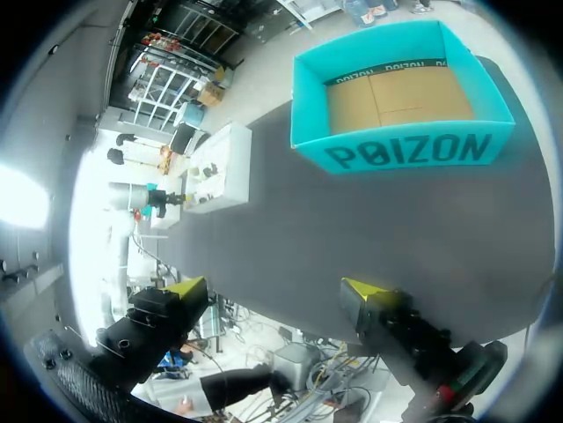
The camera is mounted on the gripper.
<question>what depth is the point at (341, 271) at</question>
<answer>38.2 cm</answer>
<question>How much farther away does the point at (204, 248) sit than the point at (429, 246)?</question>
<answer>56.4 cm</answer>
<question>The point at (271, 269) or the point at (425, 271), which one's closer?</question>
<answer>the point at (425, 271)</answer>
<question>Give me the depth of the point at (130, 284).</question>
<answer>270.5 cm</answer>
<question>The point at (364, 73) — depth?</question>
<answer>35.3 cm</answer>
<question>What's the straight distance from the point at (204, 248) over to the point at (130, 284)?</question>
<answer>345.8 cm</answer>
